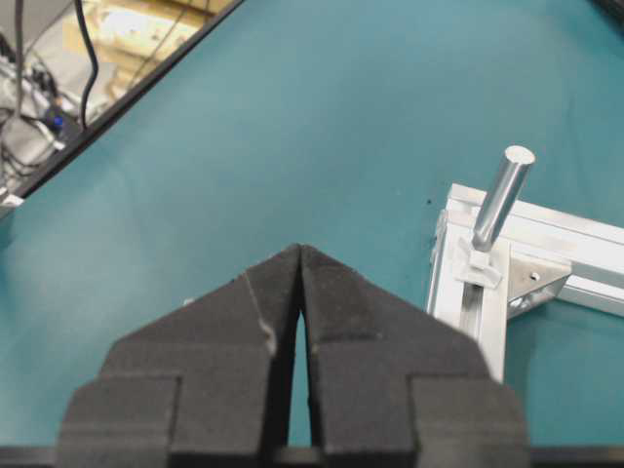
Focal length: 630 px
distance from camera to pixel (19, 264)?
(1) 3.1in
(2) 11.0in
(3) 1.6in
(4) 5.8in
(2) 11.0in

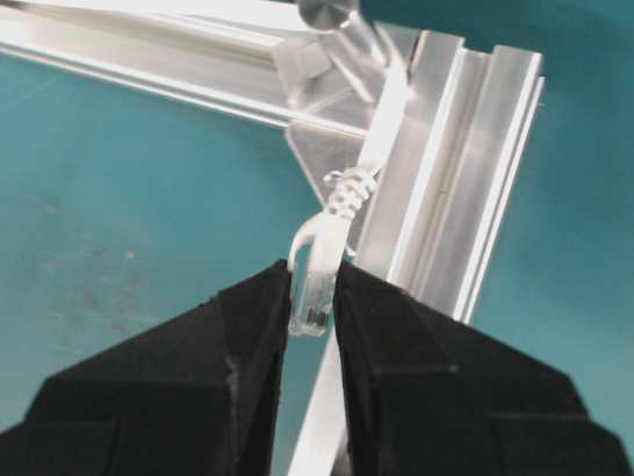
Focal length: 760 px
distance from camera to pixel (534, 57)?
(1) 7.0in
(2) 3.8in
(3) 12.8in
(1) 7.0in

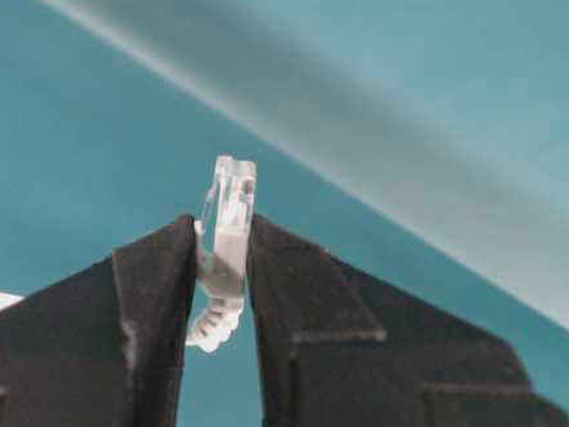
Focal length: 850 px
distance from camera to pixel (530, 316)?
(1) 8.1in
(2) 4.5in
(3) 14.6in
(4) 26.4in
(3) 14.6in

